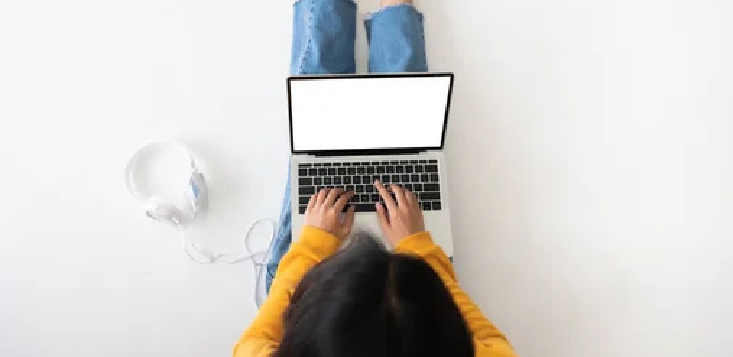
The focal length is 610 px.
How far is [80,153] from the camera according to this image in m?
1.02

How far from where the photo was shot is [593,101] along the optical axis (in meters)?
1.08

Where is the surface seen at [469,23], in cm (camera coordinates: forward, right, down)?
(111, 18, -28)

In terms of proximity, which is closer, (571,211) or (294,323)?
(294,323)

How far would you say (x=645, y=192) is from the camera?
105 cm

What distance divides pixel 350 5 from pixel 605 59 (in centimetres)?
46

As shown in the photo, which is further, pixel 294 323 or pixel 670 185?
pixel 670 185

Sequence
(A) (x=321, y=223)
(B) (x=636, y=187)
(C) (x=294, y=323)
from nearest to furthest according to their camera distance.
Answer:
1. (C) (x=294, y=323)
2. (A) (x=321, y=223)
3. (B) (x=636, y=187)

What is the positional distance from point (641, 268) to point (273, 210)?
2.00 ft

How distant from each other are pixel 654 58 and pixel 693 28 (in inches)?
3.9

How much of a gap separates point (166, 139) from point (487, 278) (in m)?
0.58

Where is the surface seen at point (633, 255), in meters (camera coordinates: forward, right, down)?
(1.02, 0.44, 0.13)

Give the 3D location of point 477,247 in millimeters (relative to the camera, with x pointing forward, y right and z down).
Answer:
(1016, 183, 114)

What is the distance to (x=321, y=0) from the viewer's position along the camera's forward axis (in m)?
1.03

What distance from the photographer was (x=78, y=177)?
101cm

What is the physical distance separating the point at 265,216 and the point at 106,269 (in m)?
0.27

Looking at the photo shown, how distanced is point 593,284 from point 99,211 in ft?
2.67

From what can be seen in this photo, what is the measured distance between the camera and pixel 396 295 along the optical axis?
55 cm

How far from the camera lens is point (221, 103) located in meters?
1.04

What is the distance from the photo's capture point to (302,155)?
0.94 meters

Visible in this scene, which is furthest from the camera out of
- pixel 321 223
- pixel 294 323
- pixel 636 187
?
pixel 636 187

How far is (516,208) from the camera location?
1.03m
